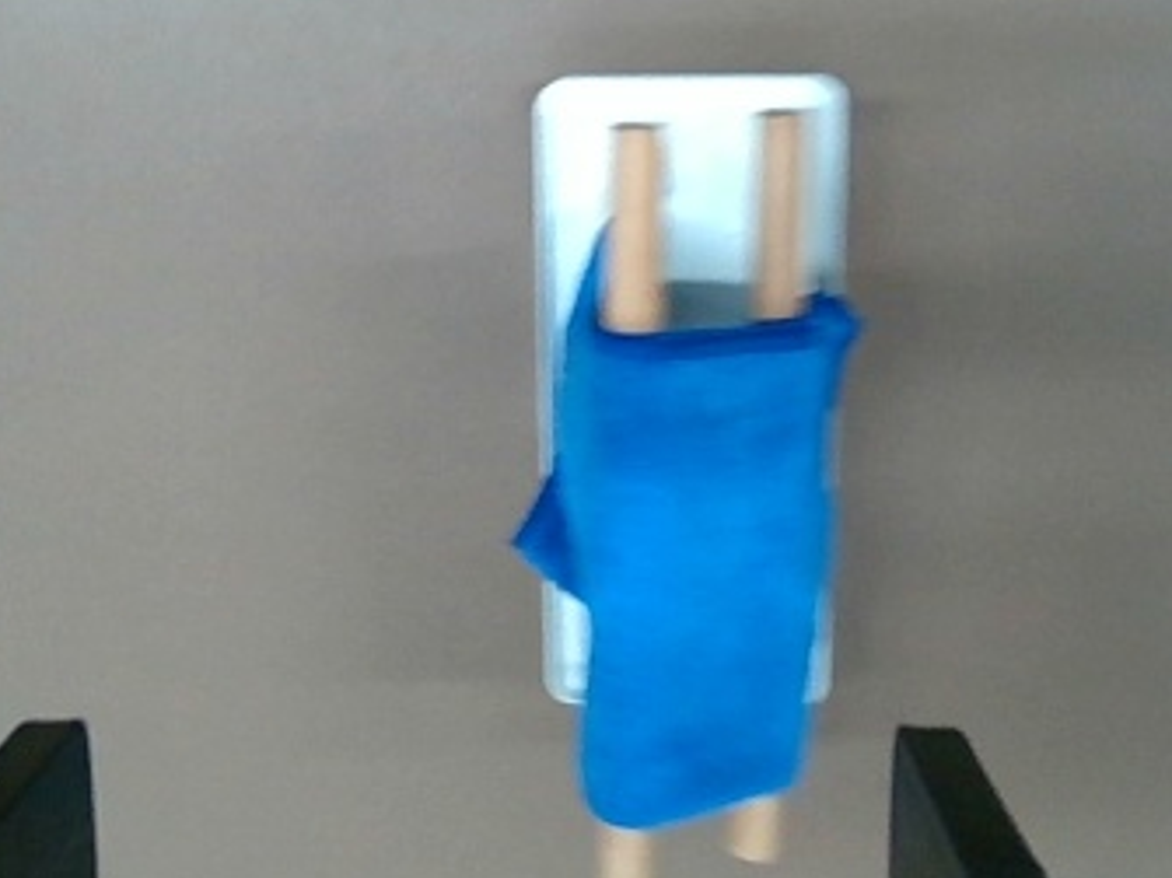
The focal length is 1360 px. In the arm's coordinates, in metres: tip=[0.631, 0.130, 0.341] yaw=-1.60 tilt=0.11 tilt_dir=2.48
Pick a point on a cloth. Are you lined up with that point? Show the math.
Cloth: at (680, 519)
Where the gripper would land: (588, 390)
Error right in the picture ~ 0.025 m
Error up in the picture ~ -0.038 m
Picture right, in the arm's axes = (cos(yaw), sin(yaw)) = (cos(-1.60), sin(-1.60)) = (-0.029, -1.000)
Picture up, in the arm's axes = (-sin(yaw), cos(yaw)) = (1.000, -0.029)
Move = error right * picture right + error up * picture up = 0.025 * (-0.029, -1.000) + (-0.038) * (1.000, -0.029) = (-0.039, -0.024) m
New position = tip + move = (0.631, 0.130) + (-0.039, -0.024) = (0.592, 0.106) m
Distance to move = sqrt((-0.039)**2 + (-0.024)**2) = 0.046 m
Lined up (within 0.02 m)? 0.046 >= 0.02, so no
